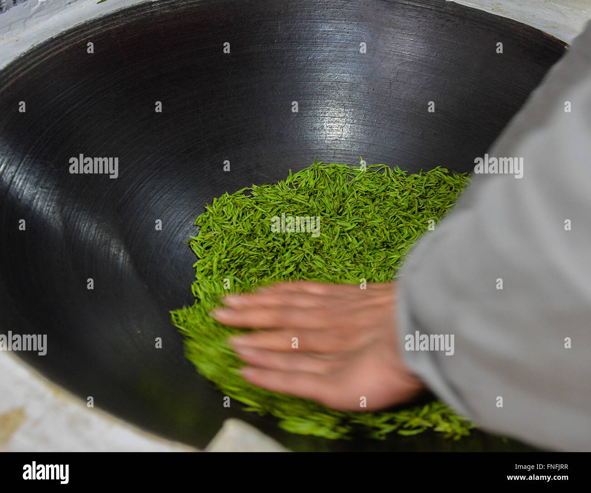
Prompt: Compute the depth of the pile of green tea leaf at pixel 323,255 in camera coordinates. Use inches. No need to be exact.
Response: Approx. 23 inches.

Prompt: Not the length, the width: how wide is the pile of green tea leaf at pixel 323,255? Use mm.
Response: Approx. 279 millimeters.

